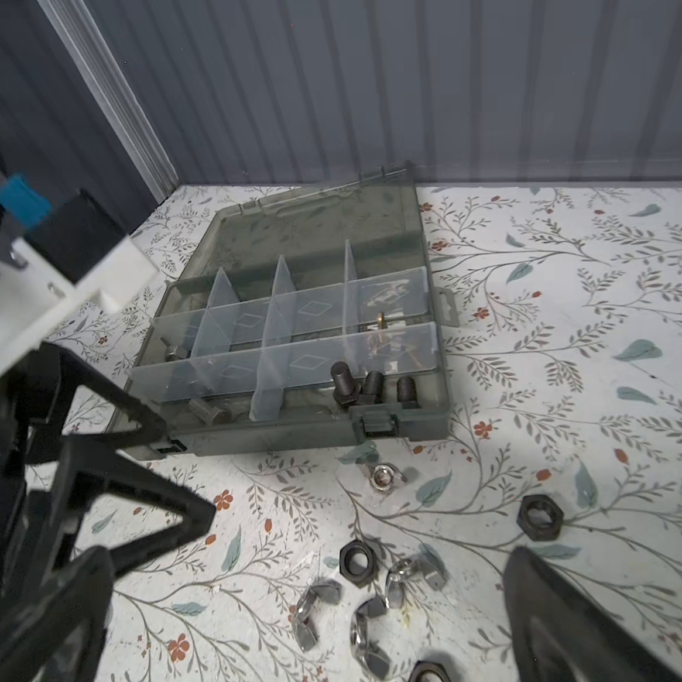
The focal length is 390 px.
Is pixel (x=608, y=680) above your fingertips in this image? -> No.
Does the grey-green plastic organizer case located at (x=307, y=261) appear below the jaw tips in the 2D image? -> No.
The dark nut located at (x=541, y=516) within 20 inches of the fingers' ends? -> Yes.
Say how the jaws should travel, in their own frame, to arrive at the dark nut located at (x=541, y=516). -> It's 6 inches right, 5 inches down and 5 inches forward.
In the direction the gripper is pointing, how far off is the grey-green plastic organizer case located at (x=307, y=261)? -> 14 inches more.
